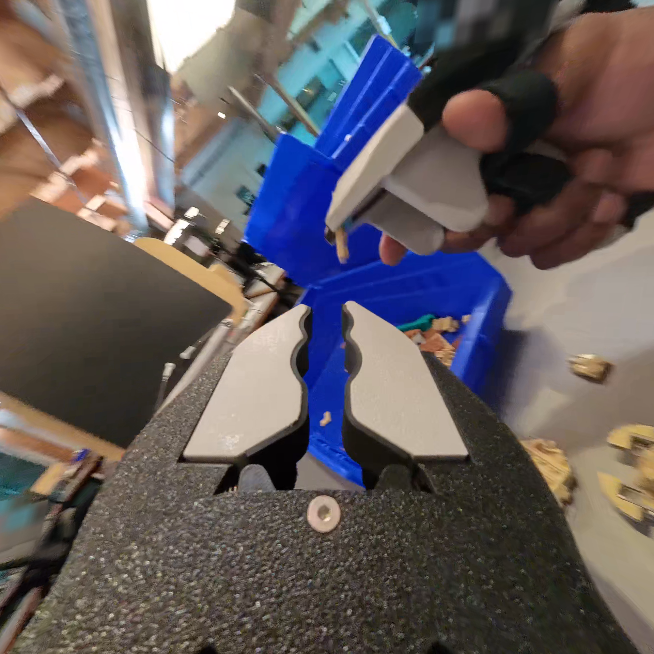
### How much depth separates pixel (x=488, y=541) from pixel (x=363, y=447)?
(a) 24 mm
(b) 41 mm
a

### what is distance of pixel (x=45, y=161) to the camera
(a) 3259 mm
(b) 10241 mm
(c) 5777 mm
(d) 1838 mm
a

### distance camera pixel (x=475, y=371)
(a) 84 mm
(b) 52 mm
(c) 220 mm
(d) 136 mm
c

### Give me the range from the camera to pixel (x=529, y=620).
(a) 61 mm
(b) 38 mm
b

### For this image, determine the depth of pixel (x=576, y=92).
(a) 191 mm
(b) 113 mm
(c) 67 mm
b

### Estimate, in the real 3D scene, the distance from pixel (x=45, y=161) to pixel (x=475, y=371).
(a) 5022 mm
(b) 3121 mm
a

